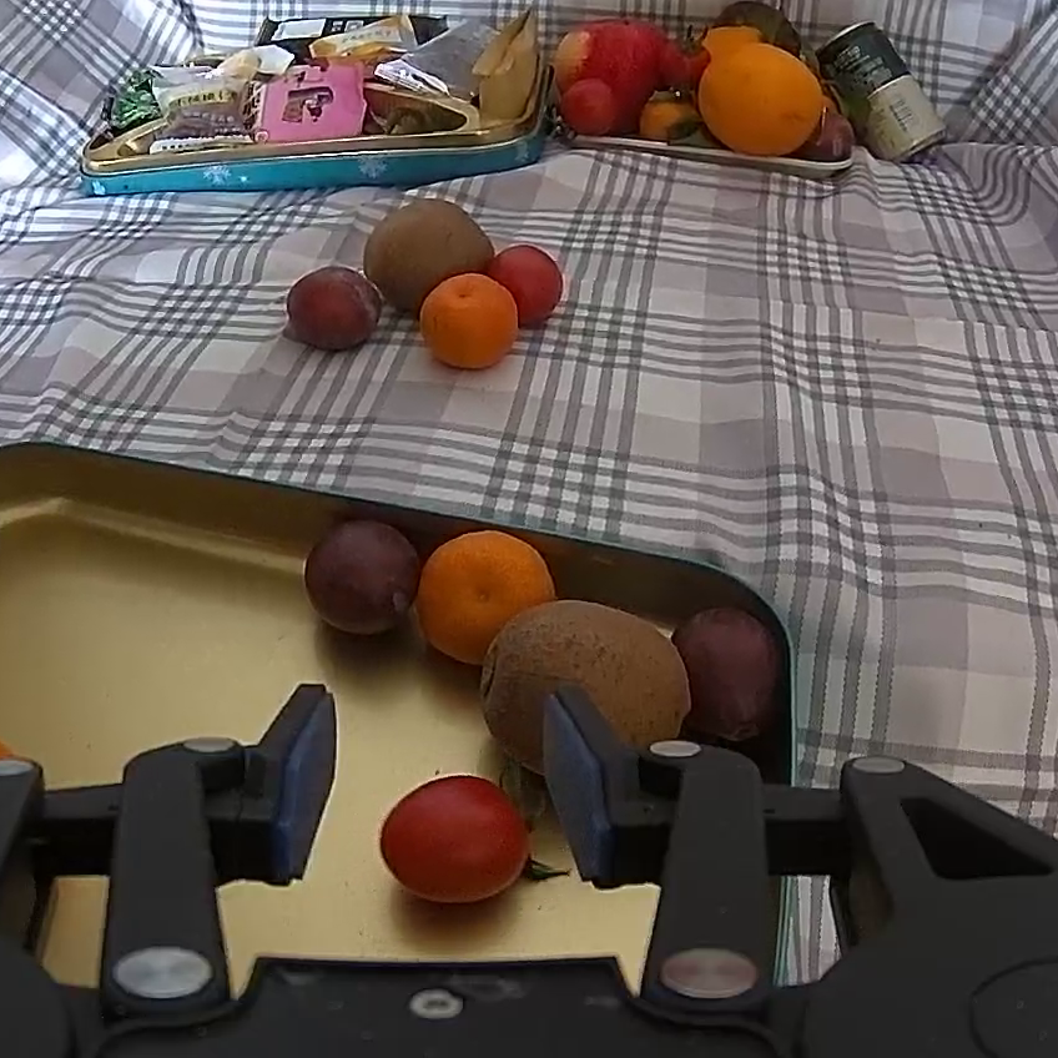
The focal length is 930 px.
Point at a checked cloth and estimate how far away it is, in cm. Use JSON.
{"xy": [1044, 418], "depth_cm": 33.0}
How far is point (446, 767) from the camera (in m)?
0.27
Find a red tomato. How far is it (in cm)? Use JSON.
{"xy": [456, 840], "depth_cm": 21.4}
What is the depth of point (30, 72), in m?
0.57
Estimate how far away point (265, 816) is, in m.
0.10
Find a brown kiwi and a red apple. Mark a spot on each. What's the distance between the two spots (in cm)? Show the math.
Brown kiwi: at (615, 654), depth ≈ 25.0 cm
Red apple: at (532, 277), depth ≈ 39.4 cm
Difference in the image plane ≈ 13.6 cm
Depth difference = 39.4 - 25.0 = 14.4 cm
Distance = √(difference in the image plane² + depth difference²) = √(13.6² + 14.4²) = 19.8 cm
